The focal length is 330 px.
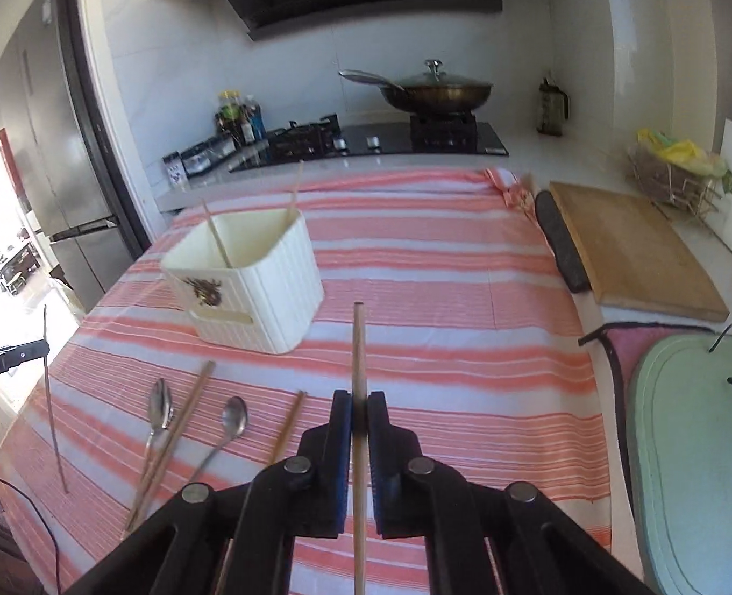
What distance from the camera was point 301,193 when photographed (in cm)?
69.3

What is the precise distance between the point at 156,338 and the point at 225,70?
1200 mm

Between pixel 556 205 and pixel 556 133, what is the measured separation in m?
0.653

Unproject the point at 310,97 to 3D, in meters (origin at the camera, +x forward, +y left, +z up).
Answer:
(1.091, 0.206, 0.769)

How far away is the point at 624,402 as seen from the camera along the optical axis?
0.191 meters

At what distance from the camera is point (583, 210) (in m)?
0.398

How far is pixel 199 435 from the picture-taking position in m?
0.291

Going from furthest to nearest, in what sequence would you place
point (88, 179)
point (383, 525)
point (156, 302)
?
point (88, 179) > point (156, 302) > point (383, 525)

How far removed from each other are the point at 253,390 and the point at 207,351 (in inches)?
4.02

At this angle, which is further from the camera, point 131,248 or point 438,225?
point 131,248

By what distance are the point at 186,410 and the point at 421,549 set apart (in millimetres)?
277

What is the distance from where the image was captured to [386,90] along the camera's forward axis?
73.9 centimetres

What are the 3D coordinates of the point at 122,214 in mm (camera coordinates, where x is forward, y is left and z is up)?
(803, 752, 267)

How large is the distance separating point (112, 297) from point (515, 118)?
130.9 cm

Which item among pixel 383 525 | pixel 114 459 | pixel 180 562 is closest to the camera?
pixel 180 562

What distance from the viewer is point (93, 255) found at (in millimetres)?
1018

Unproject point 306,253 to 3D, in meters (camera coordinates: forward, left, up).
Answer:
(0.377, 0.069, 0.051)

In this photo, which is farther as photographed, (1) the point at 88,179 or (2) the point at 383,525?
(1) the point at 88,179

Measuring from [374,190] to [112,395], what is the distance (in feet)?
1.973

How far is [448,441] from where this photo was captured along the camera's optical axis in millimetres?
262

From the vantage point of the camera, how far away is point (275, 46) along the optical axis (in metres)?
0.959

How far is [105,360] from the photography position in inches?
15.58
